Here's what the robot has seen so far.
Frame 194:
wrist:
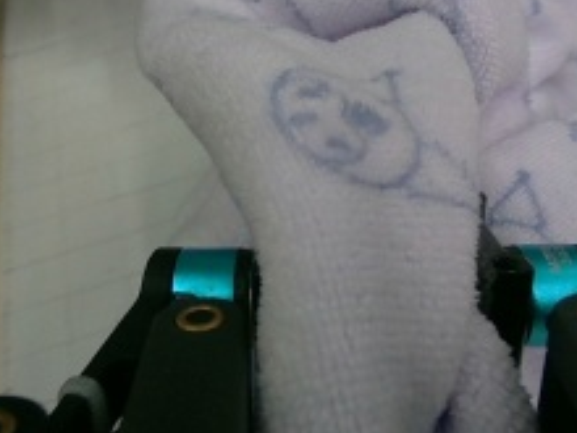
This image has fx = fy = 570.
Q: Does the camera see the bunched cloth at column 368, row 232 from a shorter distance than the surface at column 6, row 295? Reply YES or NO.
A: YES
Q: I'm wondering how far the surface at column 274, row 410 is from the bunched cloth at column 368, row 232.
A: 2.7 cm
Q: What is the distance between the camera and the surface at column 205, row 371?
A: 6.4 cm
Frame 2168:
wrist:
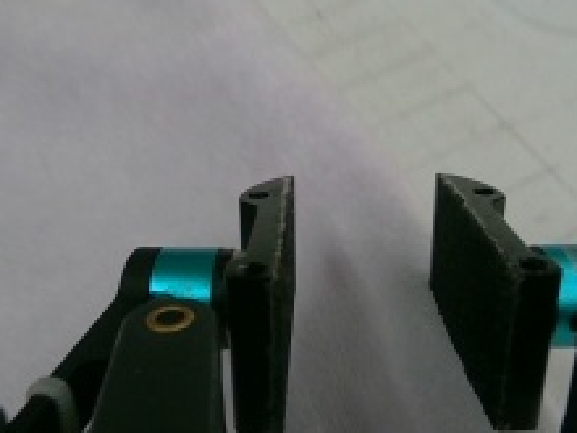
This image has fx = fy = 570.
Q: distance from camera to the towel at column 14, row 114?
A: 20.0 cm
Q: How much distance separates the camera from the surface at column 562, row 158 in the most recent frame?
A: 15.7 cm
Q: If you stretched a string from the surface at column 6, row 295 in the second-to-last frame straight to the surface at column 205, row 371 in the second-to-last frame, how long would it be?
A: 18.5 cm
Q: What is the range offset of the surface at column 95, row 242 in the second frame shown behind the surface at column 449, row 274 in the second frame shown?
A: 6.2 cm
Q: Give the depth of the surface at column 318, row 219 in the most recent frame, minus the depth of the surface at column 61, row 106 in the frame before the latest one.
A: -12.1 cm
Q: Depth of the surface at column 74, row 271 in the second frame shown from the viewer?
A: 15.9 cm
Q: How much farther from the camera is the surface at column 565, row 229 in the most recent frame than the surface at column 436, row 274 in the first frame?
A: 6.7 cm
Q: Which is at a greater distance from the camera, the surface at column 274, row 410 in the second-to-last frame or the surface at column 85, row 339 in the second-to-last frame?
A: The surface at column 85, row 339 in the second-to-last frame
